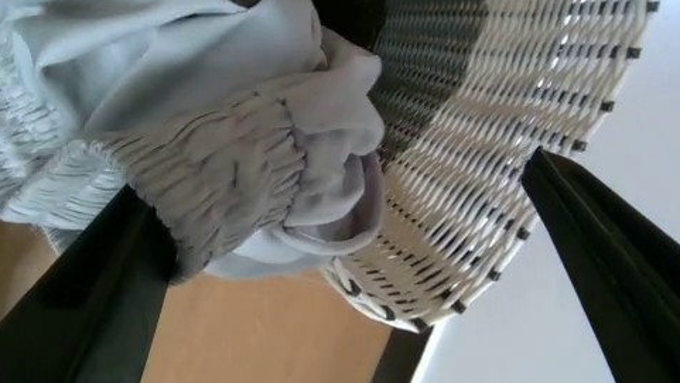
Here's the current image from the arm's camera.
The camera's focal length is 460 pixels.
Q: Please report the distance between the lens and the surface at [477, 126]. Use cm. Leave out the unit.
A: 39.2
Q: Can you tell how far the surface at [423, 109] is from the camera (cm)? Leave out the unit.
A: 44.4
Q: Say how far the surface at [446, 209] is from the surface at [9, 248]. Use cm. Leave out the unit.
A: 51.9
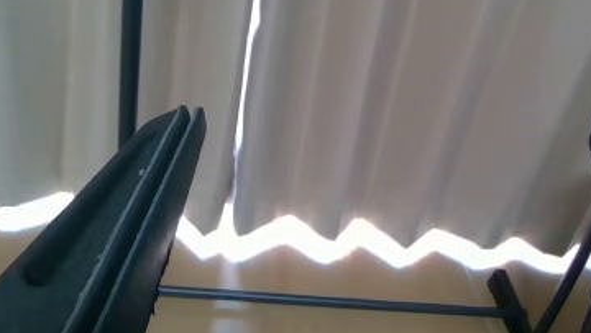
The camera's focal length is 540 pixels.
Q: Please report the distance between the lens and the surface at [478, 182]. Use cm. Leave out the unit.
A: 111.6
Q: Can you tell how far the surface at [458, 31] is from the camera (cm)? Leave out the unit.
A: 90.6
Q: Say how far the surface at [10, 233] is from the surface at [230, 5]. Use cm. Leave out the unit.
A: 61.8
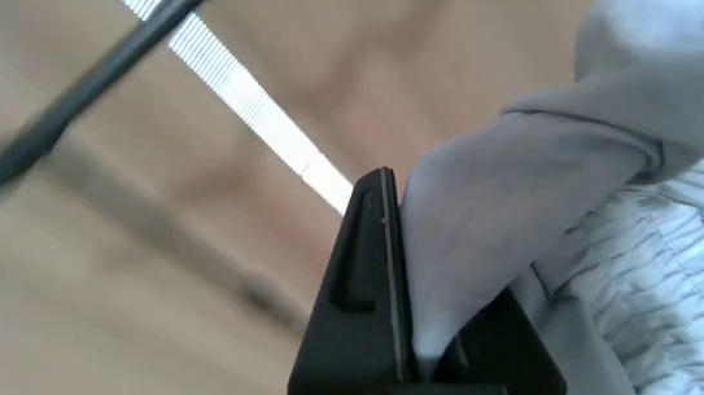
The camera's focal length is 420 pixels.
Q: Please report the distance between the lens and the surface at [82, 325]. Use cm. Leave out the unit.
A: 84.6
Q: Can you tell how far the surface at [384, 99] is from the camera (cm)? Leave out the unit.
A: 74.7
Q: Say how far the surface at [82, 325] is from the surface at [204, 132]. Use cm. Leave out the unit.
A: 47.3
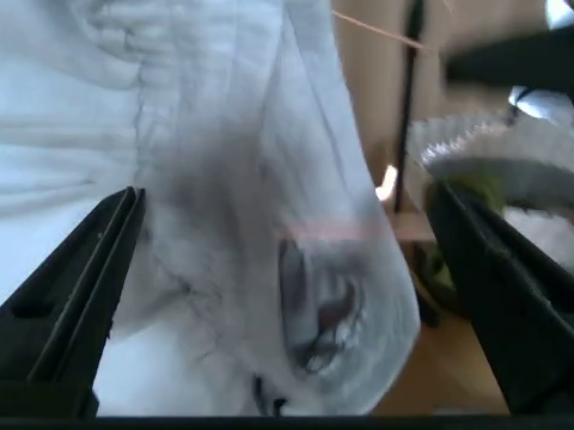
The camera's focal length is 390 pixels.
Q: Please report the distance between the lens and the surface at [382, 97]. Use cm. Leave out the unit.
A: 109.0
Q: Can you tell how far the surface at [573, 223] is from the camera (cm)? Leave out the unit.
A: 76.3
Q: Say how far the surface at [411, 23] is from the surface at [440, 311]. Use cm. Leave out the unit.
A: 79.7
